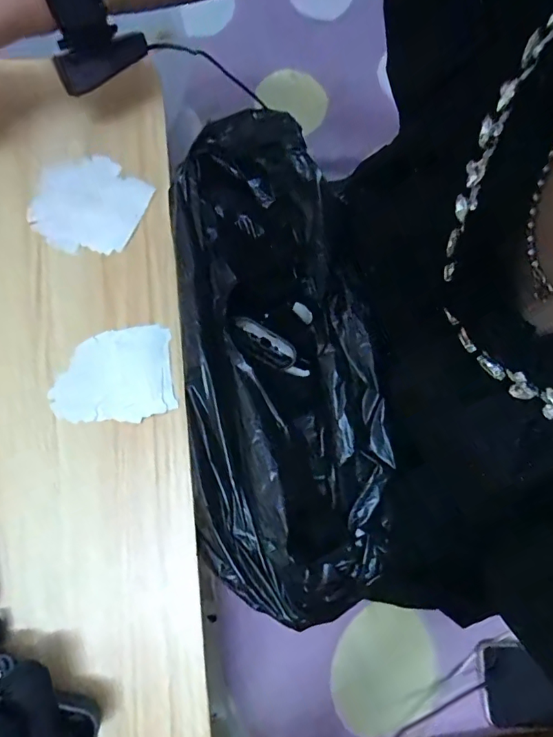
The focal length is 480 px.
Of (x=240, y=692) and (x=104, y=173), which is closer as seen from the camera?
(x=104, y=173)

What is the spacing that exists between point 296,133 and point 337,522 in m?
0.33

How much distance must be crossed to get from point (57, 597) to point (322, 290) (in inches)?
12.15

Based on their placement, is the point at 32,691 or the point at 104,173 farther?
the point at 104,173

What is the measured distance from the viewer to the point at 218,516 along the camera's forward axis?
1.194ft

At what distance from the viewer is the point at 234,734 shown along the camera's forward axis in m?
0.46

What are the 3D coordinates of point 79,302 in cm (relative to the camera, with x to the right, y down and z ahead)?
(-16.6, -5.5, 40.5)

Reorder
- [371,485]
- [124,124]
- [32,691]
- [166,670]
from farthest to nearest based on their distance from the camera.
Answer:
[124,124], [371,485], [166,670], [32,691]

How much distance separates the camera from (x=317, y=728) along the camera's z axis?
470mm

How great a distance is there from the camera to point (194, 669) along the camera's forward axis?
0.34 meters

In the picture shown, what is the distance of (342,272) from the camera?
1.298 feet

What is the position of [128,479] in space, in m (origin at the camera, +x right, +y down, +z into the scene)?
(-0.115, 0.086, 0.371)

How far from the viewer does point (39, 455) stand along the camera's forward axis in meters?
0.37

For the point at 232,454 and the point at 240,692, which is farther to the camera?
the point at 240,692

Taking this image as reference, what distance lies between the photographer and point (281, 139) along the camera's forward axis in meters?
0.40

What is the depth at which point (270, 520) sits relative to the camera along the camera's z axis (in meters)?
0.34

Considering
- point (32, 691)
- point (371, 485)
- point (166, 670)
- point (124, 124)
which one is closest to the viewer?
point (32, 691)

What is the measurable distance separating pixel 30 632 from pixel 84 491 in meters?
0.10

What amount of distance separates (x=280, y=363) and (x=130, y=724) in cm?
29.7

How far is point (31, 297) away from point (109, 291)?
6.4 centimetres

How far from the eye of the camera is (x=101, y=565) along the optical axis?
35.7 cm

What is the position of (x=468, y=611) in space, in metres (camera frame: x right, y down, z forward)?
(0.178, 0.226, 0.446)
